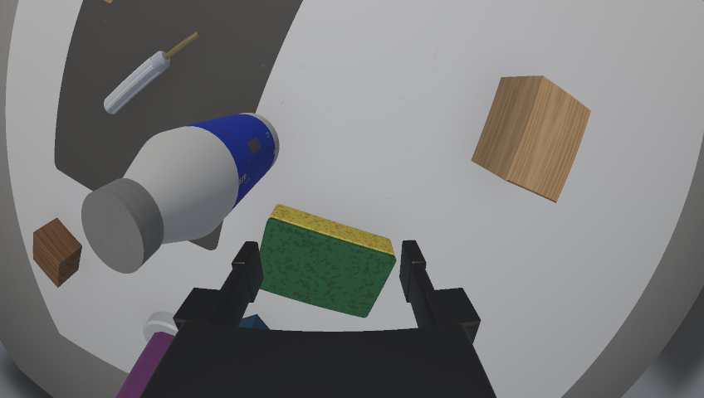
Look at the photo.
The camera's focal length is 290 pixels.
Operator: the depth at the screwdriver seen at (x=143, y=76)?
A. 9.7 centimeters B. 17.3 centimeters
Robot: B
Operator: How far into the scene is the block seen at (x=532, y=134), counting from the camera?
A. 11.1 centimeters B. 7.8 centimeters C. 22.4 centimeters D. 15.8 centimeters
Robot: D
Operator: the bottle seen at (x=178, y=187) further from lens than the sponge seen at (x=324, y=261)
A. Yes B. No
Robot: B
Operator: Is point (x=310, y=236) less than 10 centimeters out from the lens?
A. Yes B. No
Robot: B
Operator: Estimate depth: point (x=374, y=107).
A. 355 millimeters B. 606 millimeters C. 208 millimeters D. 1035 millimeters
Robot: C
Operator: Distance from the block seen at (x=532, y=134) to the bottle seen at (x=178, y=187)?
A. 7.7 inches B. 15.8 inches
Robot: A
